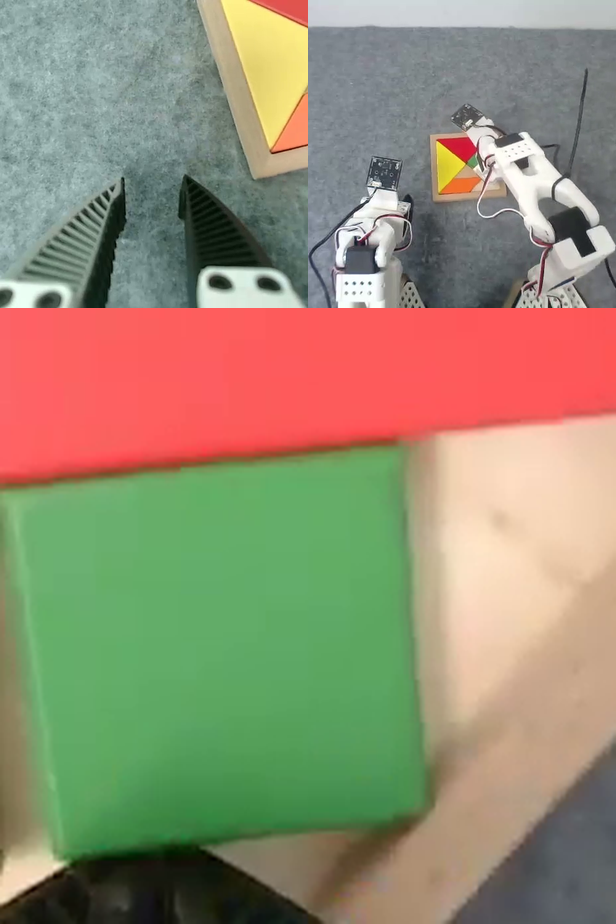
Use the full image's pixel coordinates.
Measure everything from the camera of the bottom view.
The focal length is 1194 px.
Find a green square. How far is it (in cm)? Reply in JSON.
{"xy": [208, 638], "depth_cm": 10.9}
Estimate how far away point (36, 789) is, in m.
0.119
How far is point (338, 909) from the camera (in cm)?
12.1
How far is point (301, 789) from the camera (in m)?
0.113
